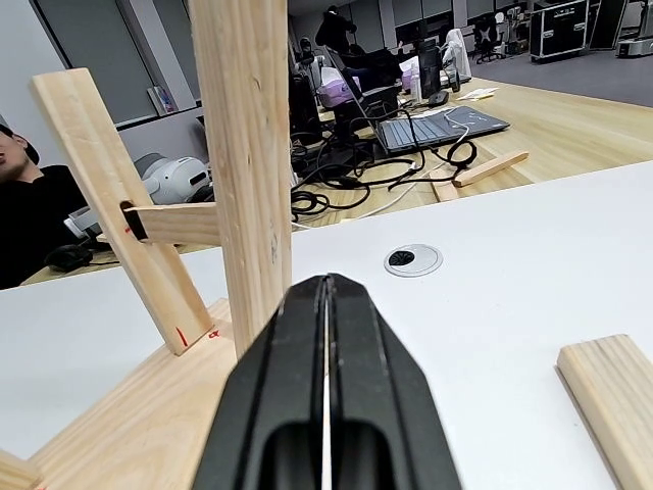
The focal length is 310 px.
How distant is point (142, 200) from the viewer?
235 millimetres

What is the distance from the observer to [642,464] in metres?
0.13

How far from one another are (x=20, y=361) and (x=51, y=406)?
12.8 cm

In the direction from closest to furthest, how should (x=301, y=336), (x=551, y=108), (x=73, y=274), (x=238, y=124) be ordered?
(x=301, y=336), (x=238, y=124), (x=73, y=274), (x=551, y=108)

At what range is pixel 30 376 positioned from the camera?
32.3cm

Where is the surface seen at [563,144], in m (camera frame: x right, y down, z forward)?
(0.383, -0.189, 0.497)

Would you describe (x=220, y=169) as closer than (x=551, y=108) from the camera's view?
Yes

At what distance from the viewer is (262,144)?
0.13 metres

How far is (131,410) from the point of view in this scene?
222 millimetres

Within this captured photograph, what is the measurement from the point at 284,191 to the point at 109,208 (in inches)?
5.90

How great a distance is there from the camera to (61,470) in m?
0.19

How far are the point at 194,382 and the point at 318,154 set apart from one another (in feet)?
2.02

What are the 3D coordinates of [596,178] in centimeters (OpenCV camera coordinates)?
(31.8, -9.9, 36.2)

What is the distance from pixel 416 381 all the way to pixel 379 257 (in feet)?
0.93

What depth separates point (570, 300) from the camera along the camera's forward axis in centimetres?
22.7

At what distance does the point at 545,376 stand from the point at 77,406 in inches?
14.28

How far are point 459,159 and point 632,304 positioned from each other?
406 mm

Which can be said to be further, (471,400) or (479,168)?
(479,168)

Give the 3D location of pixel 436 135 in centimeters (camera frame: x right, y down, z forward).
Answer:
(24.5, -28.2, 68.8)

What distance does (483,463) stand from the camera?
0.16 metres

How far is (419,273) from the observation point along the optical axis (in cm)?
29.9

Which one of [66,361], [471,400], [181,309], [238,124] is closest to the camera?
[238,124]

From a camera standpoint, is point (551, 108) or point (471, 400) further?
point (551, 108)
